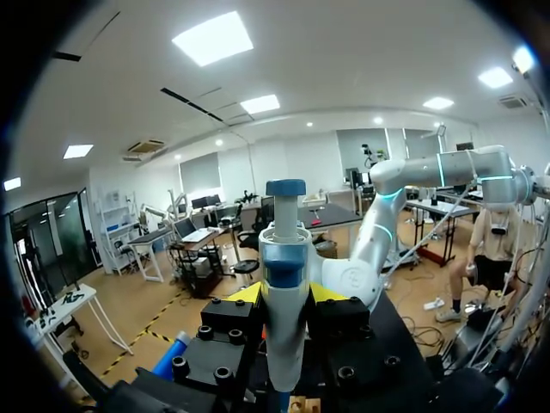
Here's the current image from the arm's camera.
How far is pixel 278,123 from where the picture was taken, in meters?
Its depth is about 3.698 m.

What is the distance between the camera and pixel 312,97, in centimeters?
Close to 268.1 cm.

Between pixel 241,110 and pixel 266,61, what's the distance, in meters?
1.474 m

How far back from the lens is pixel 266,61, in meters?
I'd say 1.484 m.

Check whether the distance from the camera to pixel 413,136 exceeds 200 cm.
Yes

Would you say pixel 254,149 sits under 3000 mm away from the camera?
No

